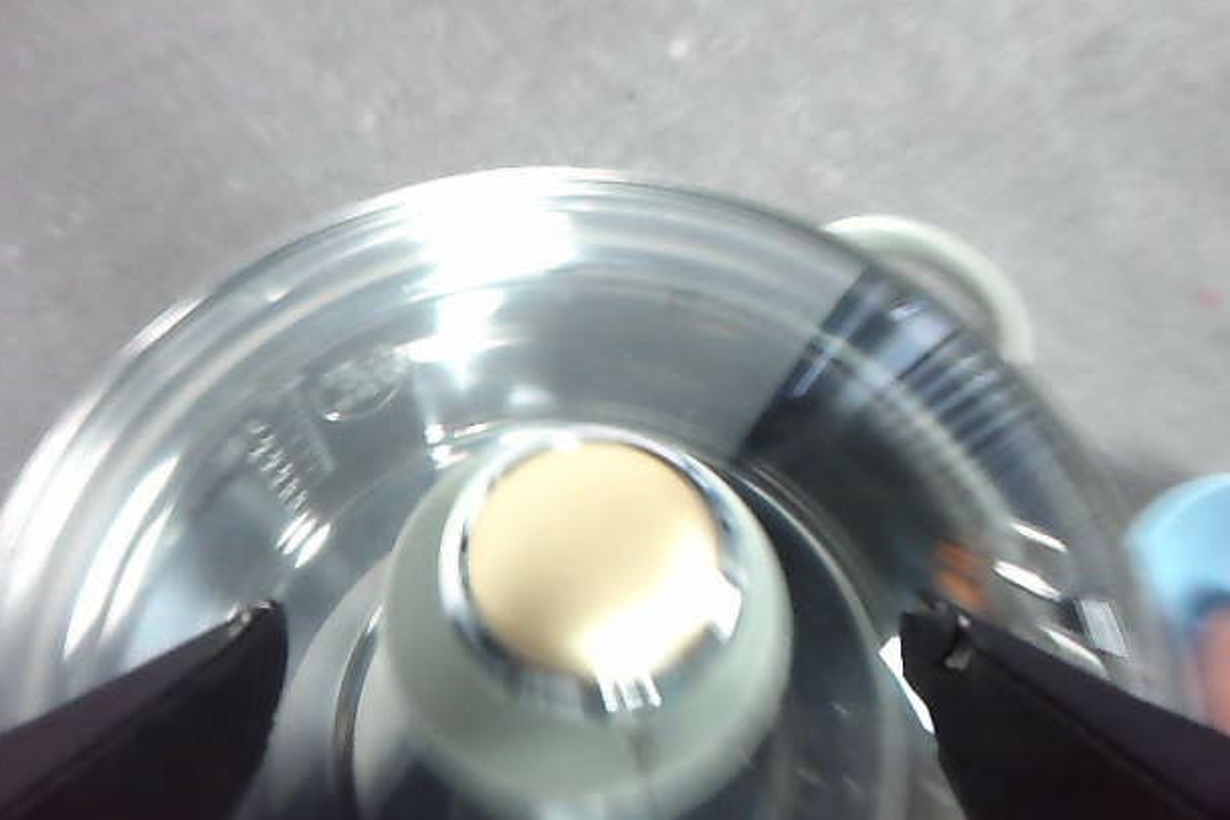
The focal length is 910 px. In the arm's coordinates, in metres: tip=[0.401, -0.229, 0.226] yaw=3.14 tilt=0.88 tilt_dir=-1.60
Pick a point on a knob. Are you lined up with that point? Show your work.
Knob: pixel (584, 562)
Spot straight below the gripper: (597, 634)
Offset right in the picture ≈ -0.002 m
Offset up in the picture ≈ 0.011 m
Picture right, in the arm's axes = (cos(yaw), sin(yaw)) = (cos(3.14), sin(3.14)) = (-1.000, 0.002)
Picture up, in the arm's axes = (-sin(yaw), cos(yaw)) = (-0.002, -1.000)
Move = offset right × picture right + offset up × picture up = -0.002 × (-1.000, 0.002) + 0.011 × (-0.002, -1.000) = (0.002, -0.011) m
Goal = tip + move = (0.401, -0.229) + (0.002, -0.011) = (0.403, -0.240) m
Distance to move = √(0.002² + (-0.011)²) = 0.011 m
Lined up (within 0.02 m)? 0.011 < 0.02, so yes
